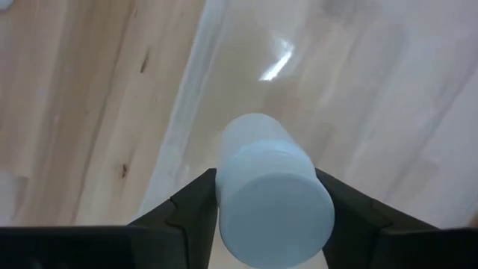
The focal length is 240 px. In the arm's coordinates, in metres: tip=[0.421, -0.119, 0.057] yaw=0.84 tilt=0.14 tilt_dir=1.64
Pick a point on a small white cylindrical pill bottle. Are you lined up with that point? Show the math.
Small white cylindrical pill bottle: at (269, 197)
Spot straight below the gripper: (263, 177)
Error right in the image ≈ -0.005 m, ignoring height (the point only appears right of the landing spot because of the viewpoint)
Error up in the image ≈ 0.009 m, ignoring height (the point only appears below the landing spot because of the viewpoint)
Image right, in the arm's axes = (cos(yaw), sin(yaw)) = (cos(0.84), sin(0.84)) = (0.667, 0.745)
Image up, in the arm's axes = (-sin(yaw), cos(yaw)) = (-0.745, 0.667)
Move = error right × image right + error up × image up = -0.005 × (0.667, 0.745) + 0.009 × (-0.745, 0.667) = (-0.010, 0.002) m
New position = tip + move = (0.421, -0.119) + (-0.010, 0.002) = (0.411, -0.117) m
Distance to move = √((-0.010)² + 0.002²) = 0.010 m
Lined up (within 0.02 m)? 0.010 < 0.02, so yes
